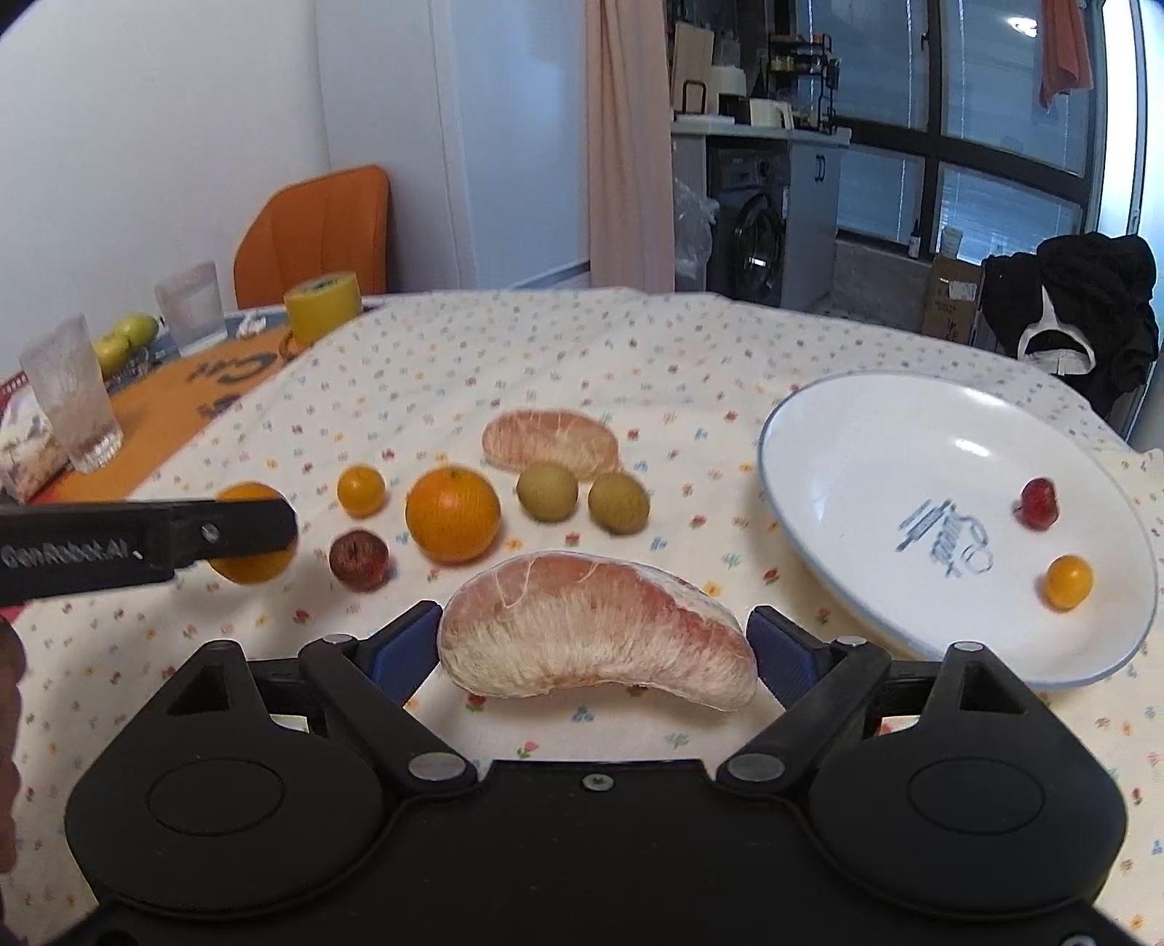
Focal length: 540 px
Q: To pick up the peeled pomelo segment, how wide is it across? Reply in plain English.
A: A gripper closing on the peeled pomelo segment needs an opening of about 3.2 cm.
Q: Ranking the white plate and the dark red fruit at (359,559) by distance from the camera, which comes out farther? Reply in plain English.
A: Of the two, the white plate and the dark red fruit at (359,559), the farther is the white plate.
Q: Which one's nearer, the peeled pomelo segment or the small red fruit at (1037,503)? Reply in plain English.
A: Looking at the peeled pomelo segment and the small red fruit at (1037,503), the camera sits closer to the peeled pomelo segment.
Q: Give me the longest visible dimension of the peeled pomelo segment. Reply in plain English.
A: The actual length of the peeled pomelo segment is close to 7.5 cm.
